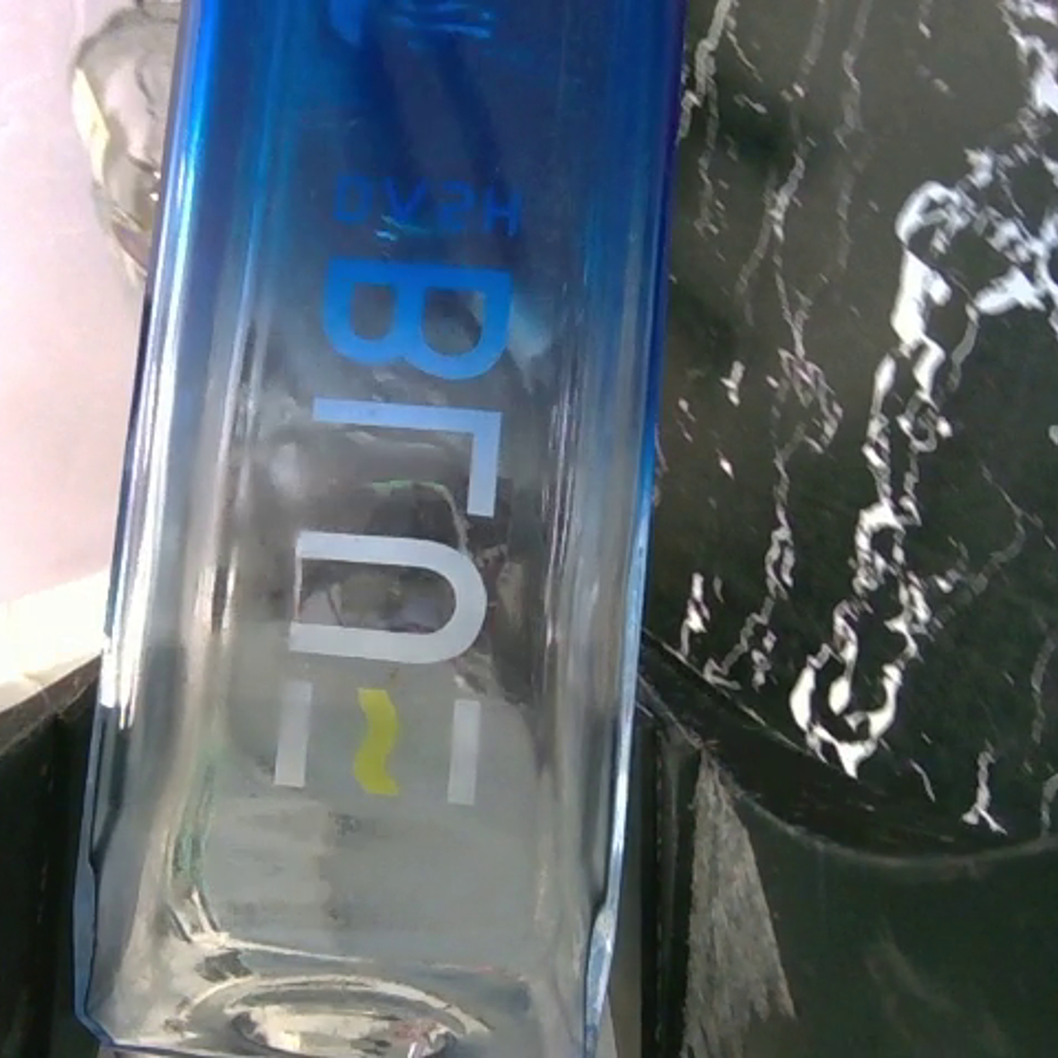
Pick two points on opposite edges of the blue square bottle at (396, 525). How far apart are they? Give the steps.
Physical size ≈ 5.6 cm
Endpoints: (125, 504), (644, 546)
Size in pixels = sqrt((644 - 125)^2 + (546 - 504)^2) = 521 px
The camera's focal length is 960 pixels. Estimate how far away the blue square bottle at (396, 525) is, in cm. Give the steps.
Distance = focal length * physical size / size in pixels = 960 * 5.6 / 521 = 10.3 cm
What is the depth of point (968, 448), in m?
0.30
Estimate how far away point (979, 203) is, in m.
0.28
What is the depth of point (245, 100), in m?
0.11
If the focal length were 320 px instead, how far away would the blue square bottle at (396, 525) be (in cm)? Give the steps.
Distance = focal length * physical size / size in pixels = 320 * 5.6 / 521 = 3.4 cm
